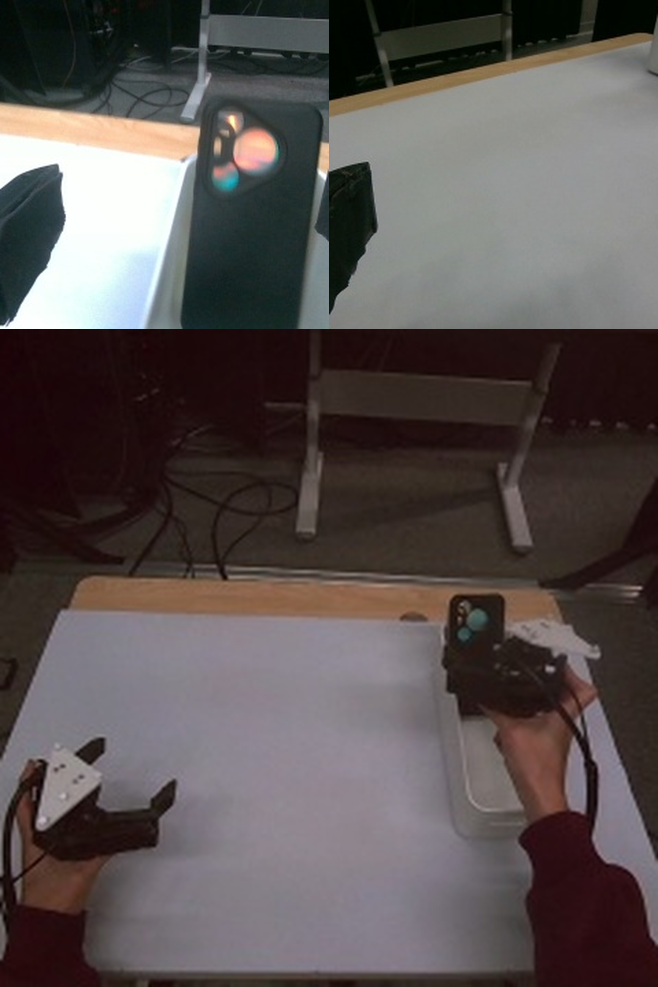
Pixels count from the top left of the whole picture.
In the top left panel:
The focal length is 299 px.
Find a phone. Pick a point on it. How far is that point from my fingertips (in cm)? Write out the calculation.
Where the fingertips would meet: at (183, 180), depth: about 11.2 cm
Phone: at (253, 211), depth: about 19.3 cm
Forward = object depth - fingertip depth = 19.3 - 11.2 = 8.1 cm
Right of the fingertips: about 5.1 cm
Down from the fingertips: about 2.5 cm
Total distance = sqrt(forward^2 + right^2 + down^2) = sqrt(8.1^2 + 5.1^2 + 2.5^2) = 9.9 cm
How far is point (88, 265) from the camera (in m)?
0.259
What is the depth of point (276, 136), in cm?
19.1
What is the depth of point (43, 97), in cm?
154.8
